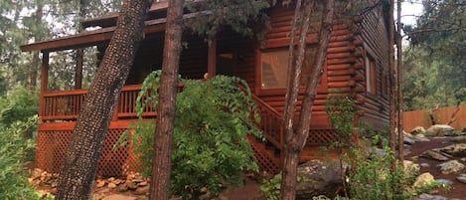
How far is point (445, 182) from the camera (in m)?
7.74
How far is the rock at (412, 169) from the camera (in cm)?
641.0
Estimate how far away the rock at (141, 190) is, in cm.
883.6
